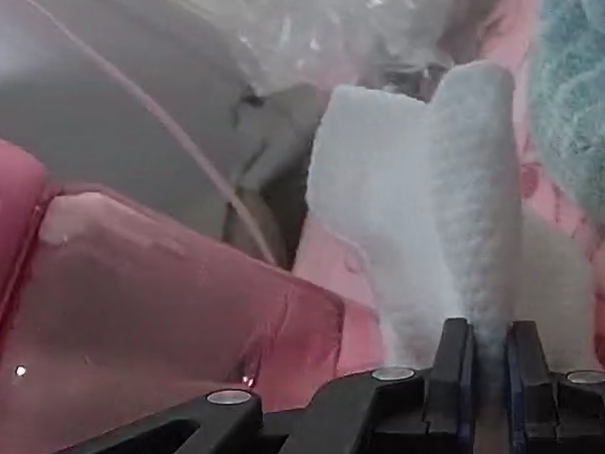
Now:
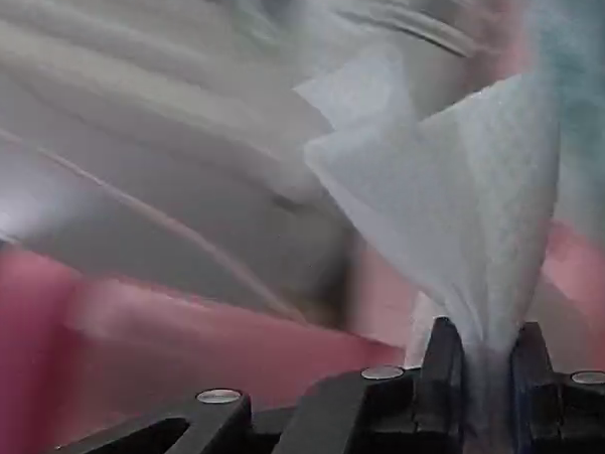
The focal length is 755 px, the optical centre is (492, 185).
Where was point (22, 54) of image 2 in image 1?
out of view
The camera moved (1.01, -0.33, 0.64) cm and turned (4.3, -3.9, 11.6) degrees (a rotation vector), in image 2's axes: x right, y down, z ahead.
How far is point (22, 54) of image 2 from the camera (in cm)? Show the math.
In image 1: out of view, so can't triangulate
Depth ≈ 44.9 cm
